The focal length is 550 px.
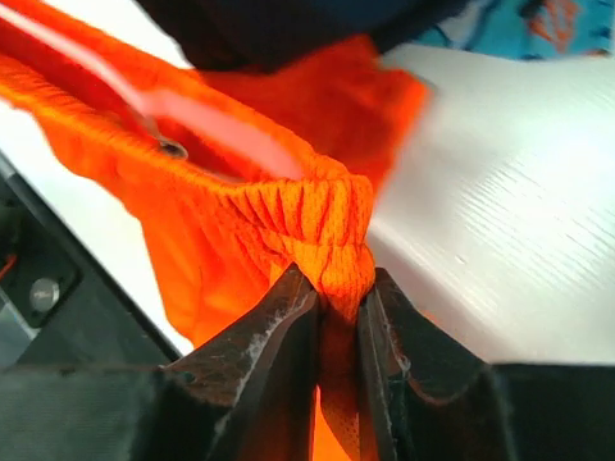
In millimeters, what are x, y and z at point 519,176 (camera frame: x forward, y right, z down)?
(376, 149, -38)

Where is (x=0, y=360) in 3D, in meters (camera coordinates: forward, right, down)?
(0.536, -0.282, 0.120)

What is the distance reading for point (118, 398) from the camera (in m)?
0.034

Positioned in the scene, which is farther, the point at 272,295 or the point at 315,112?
the point at 315,112

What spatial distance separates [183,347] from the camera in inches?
18.28

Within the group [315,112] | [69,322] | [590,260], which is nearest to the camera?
[590,260]

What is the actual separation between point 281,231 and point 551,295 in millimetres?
280

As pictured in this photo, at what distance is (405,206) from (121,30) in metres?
0.324

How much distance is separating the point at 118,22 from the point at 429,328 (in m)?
0.520

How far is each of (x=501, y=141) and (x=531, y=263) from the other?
0.289 ft

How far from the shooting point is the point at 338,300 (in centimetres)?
12.5

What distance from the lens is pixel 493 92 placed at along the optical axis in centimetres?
38.7

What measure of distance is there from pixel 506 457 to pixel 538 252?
36.4 centimetres

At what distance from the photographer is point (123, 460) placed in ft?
0.108

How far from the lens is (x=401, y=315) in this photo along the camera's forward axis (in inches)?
4.00

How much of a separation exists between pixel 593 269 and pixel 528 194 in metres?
0.066

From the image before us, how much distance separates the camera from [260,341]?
9.0 centimetres

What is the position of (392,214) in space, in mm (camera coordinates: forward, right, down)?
(408, 64, -12)

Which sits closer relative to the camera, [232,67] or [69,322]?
[232,67]

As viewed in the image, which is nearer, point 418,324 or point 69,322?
point 418,324

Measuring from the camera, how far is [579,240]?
1.172 feet

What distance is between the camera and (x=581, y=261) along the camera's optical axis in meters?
0.356

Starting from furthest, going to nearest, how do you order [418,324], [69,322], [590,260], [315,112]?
[69,322]
[315,112]
[590,260]
[418,324]
